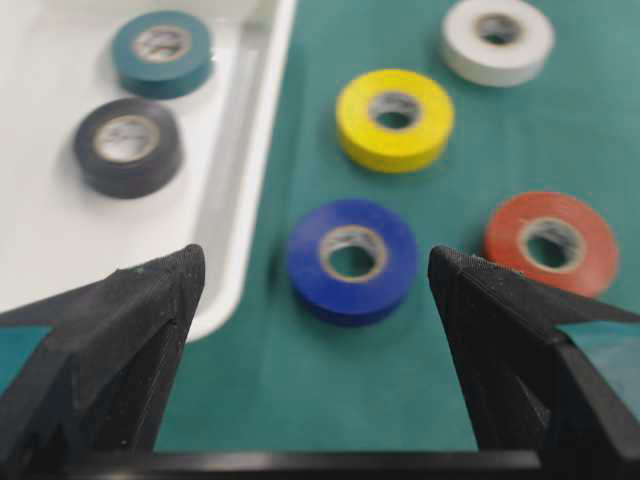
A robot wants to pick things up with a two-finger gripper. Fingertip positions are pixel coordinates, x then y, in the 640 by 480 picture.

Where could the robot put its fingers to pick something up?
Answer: [[326, 112], [459, 137]]

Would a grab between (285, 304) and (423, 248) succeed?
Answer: Yes

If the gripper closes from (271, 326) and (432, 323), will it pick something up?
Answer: No

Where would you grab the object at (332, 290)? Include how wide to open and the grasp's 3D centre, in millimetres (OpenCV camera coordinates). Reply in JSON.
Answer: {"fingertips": [[276, 270], [427, 273]], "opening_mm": 88, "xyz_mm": [24, 21, 369]}

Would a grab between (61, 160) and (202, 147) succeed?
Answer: Yes

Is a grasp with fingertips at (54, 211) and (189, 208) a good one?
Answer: No

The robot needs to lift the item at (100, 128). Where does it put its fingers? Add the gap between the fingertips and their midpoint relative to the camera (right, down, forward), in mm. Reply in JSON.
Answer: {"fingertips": [[62, 177], [199, 134]], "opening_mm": 89, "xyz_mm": [-114, -51, 406]}

